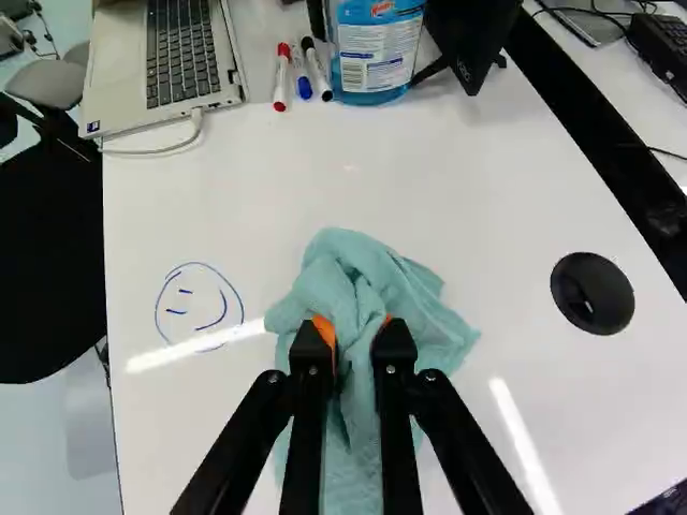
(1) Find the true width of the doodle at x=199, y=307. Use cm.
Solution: 8.1
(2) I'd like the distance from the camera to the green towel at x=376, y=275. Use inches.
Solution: 6.2
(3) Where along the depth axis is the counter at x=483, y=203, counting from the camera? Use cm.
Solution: 30.3
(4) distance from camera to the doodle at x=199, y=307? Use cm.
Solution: 26.7
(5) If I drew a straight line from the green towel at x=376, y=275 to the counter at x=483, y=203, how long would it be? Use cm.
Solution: 21.9
